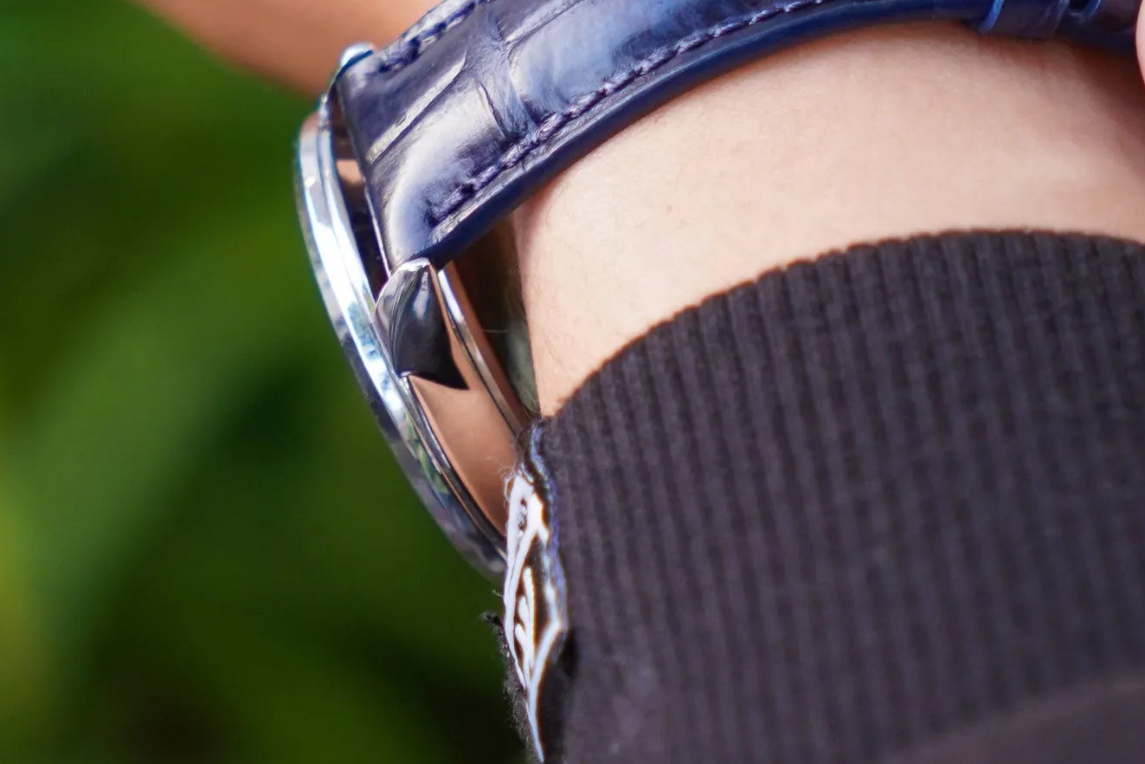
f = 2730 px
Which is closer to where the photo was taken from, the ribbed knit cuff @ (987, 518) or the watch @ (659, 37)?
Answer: the ribbed knit cuff
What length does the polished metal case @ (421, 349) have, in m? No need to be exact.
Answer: 0.04 m
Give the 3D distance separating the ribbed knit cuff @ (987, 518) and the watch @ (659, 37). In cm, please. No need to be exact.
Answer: 5 cm
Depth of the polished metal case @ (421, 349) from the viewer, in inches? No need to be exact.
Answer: 9 in
